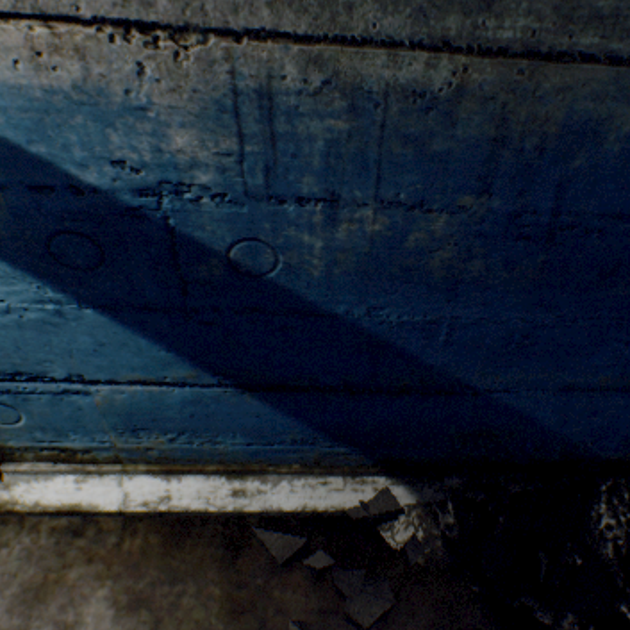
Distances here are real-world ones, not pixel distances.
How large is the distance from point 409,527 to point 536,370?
76cm

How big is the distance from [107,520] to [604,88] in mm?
1941

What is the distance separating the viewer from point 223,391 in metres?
1.67

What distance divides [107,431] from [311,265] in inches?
36.9

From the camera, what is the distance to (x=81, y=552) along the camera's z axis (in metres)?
1.98

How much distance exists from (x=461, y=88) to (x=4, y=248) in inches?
39.6

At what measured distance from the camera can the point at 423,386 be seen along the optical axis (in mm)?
1618

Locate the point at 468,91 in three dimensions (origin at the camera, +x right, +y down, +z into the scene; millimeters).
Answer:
(272, -396, 953)

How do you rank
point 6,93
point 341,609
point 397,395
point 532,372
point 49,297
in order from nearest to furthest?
point 6,93 → point 49,297 → point 532,372 → point 397,395 → point 341,609

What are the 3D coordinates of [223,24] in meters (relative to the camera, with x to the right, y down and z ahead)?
(-0.14, -0.47, 0.90)

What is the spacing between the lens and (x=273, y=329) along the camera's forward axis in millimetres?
1457

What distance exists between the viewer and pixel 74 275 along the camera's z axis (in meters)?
1.35

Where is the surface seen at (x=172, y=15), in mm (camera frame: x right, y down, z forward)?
(-223, -477, 895)

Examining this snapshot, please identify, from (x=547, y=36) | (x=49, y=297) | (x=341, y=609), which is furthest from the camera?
(x=341, y=609)

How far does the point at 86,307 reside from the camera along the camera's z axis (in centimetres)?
143

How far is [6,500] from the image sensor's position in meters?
2.03

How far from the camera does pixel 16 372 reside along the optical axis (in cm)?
163

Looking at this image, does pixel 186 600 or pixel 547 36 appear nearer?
pixel 547 36

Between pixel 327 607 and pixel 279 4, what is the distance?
5.56 ft

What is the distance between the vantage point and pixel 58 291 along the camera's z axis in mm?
1387

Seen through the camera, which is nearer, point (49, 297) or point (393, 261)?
point (393, 261)

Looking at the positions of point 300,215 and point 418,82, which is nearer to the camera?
point 418,82

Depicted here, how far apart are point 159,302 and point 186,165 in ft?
1.33
